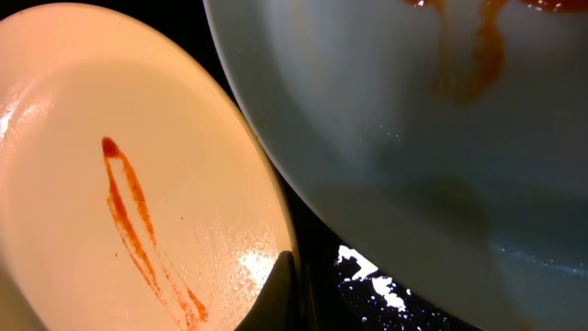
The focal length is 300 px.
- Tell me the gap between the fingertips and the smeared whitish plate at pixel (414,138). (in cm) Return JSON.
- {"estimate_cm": 5.5}
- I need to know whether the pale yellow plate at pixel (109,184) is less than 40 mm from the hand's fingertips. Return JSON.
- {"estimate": false}
